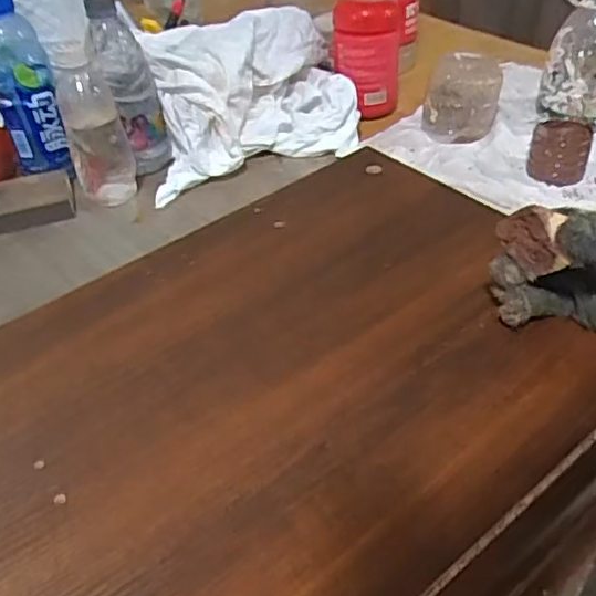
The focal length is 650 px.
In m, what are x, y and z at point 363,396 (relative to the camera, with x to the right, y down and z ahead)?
(0.043, 0.065, 0.422)

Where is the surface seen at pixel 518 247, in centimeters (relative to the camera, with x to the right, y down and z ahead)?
(15.0, -3.5, 44.0)

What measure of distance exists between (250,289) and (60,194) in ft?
1.099

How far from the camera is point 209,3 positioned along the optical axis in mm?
1501

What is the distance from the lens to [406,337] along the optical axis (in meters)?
0.460

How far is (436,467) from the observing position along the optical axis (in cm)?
38.1

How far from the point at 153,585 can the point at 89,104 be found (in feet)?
1.774

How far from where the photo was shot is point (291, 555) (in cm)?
34.5

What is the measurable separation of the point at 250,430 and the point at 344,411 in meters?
0.061

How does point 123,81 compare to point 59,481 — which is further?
point 123,81

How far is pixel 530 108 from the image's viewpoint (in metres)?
0.839

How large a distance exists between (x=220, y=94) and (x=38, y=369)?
416 mm

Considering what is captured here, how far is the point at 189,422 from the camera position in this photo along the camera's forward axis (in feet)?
1.375

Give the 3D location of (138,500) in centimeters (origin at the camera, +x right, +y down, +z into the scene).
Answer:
(-9.4, 12.0, 38.1)

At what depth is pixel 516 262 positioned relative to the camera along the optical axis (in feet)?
1.473

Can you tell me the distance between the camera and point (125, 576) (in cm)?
34.5

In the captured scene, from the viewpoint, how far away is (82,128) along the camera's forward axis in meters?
0.694

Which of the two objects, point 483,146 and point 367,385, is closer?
point 367,385

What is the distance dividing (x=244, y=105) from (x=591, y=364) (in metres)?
0.503

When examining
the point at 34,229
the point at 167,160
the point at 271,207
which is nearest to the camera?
the point at 271,207

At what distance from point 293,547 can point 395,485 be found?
0.228 ft

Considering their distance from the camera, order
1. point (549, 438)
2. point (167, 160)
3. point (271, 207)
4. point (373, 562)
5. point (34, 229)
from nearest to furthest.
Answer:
1. point (373, 562)
2. point (549, 438)
3. point (271, 207)
4. point (34, 229)
5. point (167, 160)
